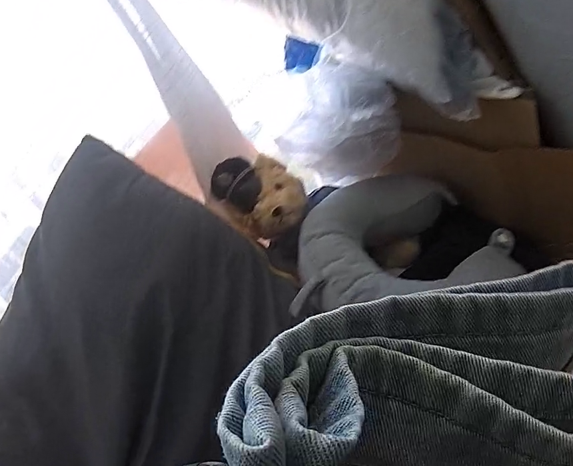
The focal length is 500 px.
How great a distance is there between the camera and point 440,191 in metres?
0.647

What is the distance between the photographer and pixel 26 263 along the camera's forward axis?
1.784 feet

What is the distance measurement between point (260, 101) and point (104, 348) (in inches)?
14.44

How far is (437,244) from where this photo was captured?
64.9 centimetres

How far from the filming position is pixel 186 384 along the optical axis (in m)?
0.523

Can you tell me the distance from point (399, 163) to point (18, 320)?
20.66 inches

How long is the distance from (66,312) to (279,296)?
24.7 centimetres

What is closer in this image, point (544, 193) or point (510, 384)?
point (510, 384)

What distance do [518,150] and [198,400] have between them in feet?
1.534

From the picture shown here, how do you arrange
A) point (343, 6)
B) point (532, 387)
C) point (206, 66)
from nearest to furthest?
point (532, 387) < point (343, 6) < point (206, 66)

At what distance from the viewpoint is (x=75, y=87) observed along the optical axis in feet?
1.927

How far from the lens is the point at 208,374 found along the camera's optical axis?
0.532 m

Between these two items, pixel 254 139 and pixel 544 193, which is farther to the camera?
pixel 254 139

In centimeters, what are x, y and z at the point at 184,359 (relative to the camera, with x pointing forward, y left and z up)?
(52.6, 11.2, -13.7)

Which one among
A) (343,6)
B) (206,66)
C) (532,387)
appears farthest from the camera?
(206,66)

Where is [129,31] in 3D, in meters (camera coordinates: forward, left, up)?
(0.596, 0.201, 0.273)

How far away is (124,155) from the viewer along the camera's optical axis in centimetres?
58.9

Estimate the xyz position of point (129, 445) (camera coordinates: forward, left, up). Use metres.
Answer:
(0.496, 0.177, -0.230)

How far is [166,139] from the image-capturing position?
2.095ft

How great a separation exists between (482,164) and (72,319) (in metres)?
0.516

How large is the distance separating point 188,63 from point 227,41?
58 mm

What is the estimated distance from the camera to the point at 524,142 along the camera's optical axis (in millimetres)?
524

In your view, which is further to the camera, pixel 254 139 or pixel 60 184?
pixel 254 139
